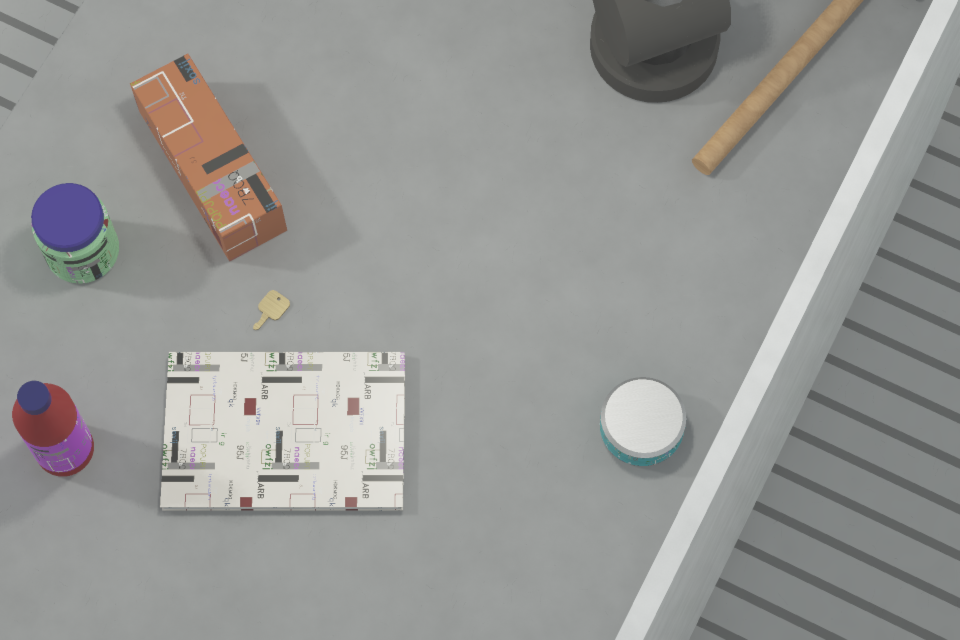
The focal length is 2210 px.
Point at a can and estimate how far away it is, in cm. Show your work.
Location: (642, 421)
Edges: (643, 377), (643, 465)
Apparent size = 465 - 377 = 88 px
True size ≈ 8.9 cm
Distance = focal length * true size / apparent size = 2210 * 8.9 / 88 = 223.5 cm
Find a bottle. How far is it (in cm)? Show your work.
Location: (52, 428)
Edges: (25, 443), (78, 411)
Apparent size = sqrt((78 - 25)^2 + (443 - 411)^2) = 62 px
True size ≈ 5.8 cm
Distance = focal length * true size / apparent size = 2210 * 5.8 / 62 = 206.7 cm
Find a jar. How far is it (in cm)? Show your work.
Location: (74, 233)
Edges: (52, 187), (97, 278)
Apparent size = sqrt((97 - 52)^2 + (278 - 187)^2) = 102 px
True size ≈ 10.8 cm
Distance = focal length * true size / apparent size = 2210 * 10.8 / 102 = 234.0 cm
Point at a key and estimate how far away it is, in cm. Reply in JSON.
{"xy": [272, 307], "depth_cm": 227.7}
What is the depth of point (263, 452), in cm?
221.1
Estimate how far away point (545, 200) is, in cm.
232.1
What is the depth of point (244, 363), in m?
2.245
